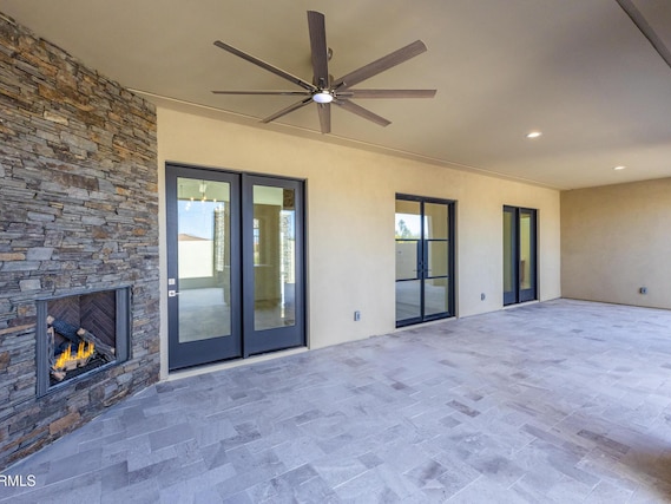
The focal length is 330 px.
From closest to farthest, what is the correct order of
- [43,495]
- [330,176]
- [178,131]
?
[43,495]
[178,131]
[330,176]

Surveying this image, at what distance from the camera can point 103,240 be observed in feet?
9.53

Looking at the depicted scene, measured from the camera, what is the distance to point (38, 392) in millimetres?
2375

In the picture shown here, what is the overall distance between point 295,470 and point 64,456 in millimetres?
1675

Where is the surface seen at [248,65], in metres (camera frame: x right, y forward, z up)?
(-0.73, 2.75, 1.56)

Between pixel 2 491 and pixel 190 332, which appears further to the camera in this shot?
pixel 190 332

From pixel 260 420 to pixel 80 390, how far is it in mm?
1516

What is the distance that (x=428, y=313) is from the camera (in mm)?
6275

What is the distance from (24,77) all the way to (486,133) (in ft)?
15.7

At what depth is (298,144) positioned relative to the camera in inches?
177

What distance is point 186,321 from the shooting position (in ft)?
12.3

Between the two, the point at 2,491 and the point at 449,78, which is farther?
the point at 449,78

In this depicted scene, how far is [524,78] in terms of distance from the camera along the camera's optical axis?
3.05 meters

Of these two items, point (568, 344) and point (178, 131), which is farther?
point (568, 344)

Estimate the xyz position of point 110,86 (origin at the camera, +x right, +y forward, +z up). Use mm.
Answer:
(-2075, 2988, 1519)

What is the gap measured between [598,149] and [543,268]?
3998mm

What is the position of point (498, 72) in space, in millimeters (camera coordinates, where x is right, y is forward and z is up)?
(1425, 2932, 1573)

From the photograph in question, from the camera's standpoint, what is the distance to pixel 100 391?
288 cm

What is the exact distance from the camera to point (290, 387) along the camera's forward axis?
3.41m

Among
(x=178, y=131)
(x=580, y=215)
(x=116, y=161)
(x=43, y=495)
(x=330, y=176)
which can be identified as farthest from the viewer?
(x=580, y=215)

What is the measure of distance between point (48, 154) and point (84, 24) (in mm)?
969

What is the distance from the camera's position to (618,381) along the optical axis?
3571mm

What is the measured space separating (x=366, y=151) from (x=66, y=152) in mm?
3793
